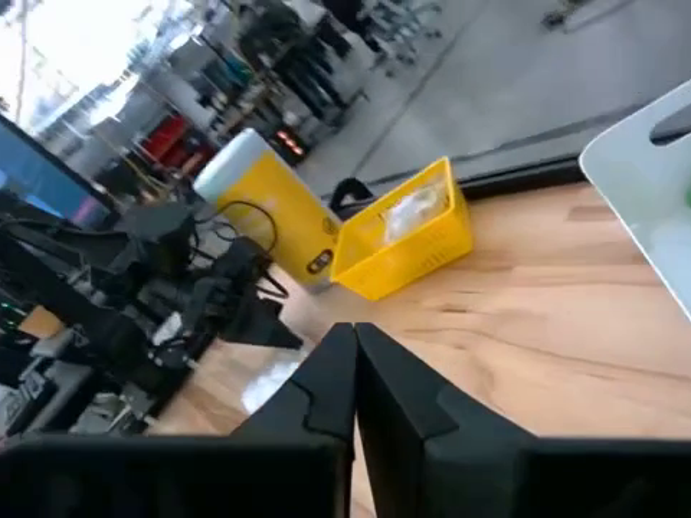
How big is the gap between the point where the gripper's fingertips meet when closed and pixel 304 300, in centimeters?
55.4

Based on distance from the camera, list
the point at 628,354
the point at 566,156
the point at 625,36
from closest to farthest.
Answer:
the point at 628,354
the point at 566,156
the point at 625,36

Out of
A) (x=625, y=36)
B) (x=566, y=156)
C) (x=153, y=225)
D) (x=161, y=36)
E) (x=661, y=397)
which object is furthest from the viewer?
(x=161, y=36)

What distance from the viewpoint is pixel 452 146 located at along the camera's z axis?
2512 mm

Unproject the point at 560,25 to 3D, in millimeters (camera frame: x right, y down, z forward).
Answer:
(1146, -1253, 2586)

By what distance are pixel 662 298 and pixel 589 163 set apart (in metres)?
0.095

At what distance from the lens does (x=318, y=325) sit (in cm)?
58.3

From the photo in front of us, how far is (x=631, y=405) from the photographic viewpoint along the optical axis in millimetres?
271

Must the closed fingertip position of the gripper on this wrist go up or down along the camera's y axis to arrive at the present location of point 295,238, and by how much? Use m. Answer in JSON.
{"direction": "up", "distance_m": 0.046}

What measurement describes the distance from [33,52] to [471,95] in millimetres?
3706

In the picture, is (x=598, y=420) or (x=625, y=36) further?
(x=625, y=36)

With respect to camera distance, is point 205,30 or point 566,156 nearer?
point 566,156

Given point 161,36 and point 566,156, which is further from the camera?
point 161,36

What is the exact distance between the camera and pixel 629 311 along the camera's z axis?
31.0cm

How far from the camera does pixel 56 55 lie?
3.944 m

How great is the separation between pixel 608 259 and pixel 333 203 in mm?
492

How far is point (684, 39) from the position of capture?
1.793 m

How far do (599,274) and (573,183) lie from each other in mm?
120

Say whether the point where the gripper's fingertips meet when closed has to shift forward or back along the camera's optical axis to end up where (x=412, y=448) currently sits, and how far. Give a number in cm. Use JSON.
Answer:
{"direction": "back", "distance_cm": 4.6}

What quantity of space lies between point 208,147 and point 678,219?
468.1 centimetres

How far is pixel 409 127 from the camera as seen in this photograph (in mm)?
3134

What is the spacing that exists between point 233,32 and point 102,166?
1.760 meters

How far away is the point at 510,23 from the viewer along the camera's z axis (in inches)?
121.93

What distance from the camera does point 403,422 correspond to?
0.067 meters

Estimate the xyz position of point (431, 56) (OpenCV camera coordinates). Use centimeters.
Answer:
(67.0, -160.4, 376.7)

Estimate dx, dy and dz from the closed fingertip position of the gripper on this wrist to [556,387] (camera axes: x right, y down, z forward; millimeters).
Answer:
(132, 63, 199)

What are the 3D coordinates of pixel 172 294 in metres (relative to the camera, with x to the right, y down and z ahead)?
(-0.207, 0.042, 0.542)
